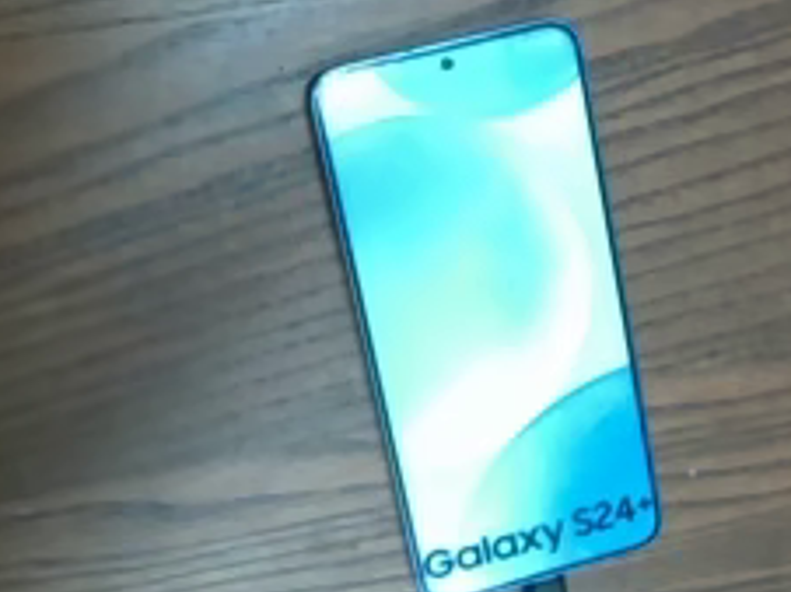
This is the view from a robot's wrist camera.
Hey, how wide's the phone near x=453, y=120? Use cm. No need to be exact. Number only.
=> 7
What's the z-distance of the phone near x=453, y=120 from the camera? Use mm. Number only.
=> 306
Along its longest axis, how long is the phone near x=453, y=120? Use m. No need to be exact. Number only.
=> 0.16
